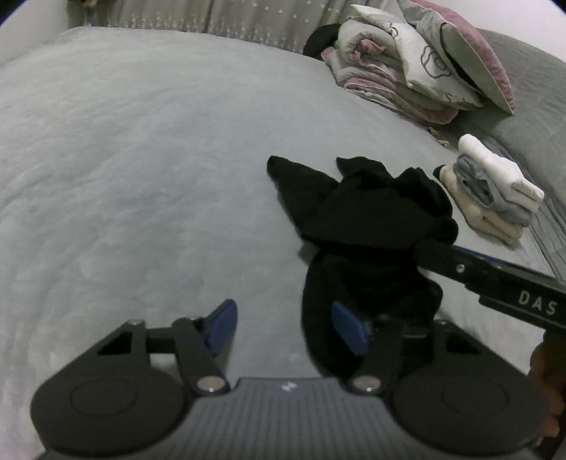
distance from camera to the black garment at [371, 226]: 7.9 inches.
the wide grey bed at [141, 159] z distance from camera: 8.9 inches.
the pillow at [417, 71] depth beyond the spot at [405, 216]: 17.2 inches.
